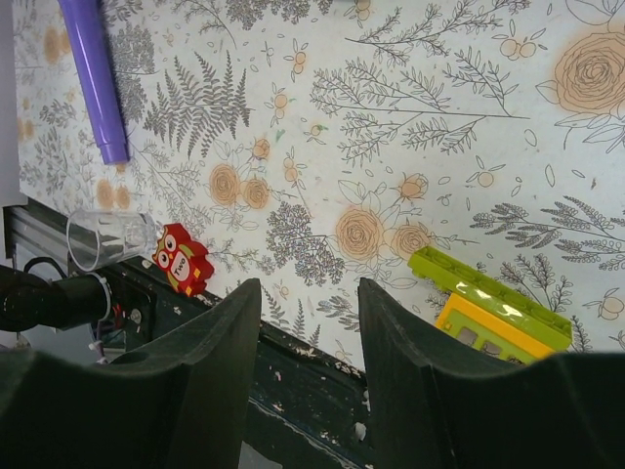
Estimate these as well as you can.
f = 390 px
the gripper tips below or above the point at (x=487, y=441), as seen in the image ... above
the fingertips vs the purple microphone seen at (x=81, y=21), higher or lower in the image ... lower
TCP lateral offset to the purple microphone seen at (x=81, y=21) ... left 24.8 cm
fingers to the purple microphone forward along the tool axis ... 35.6 cm
